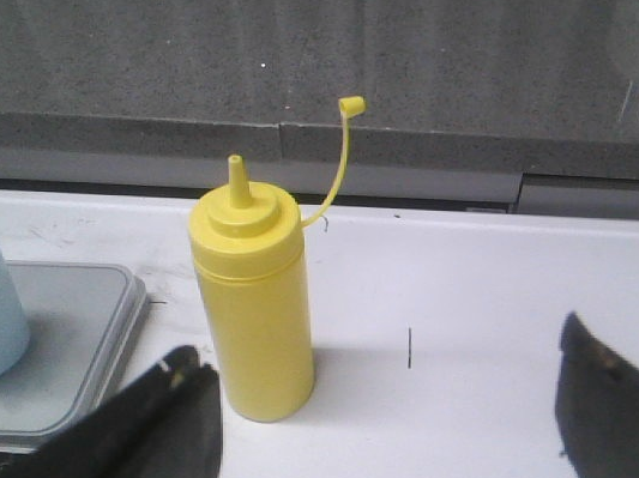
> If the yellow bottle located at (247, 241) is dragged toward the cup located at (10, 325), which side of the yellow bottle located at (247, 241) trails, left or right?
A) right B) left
A
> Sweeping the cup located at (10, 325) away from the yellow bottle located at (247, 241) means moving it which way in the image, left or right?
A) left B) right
A
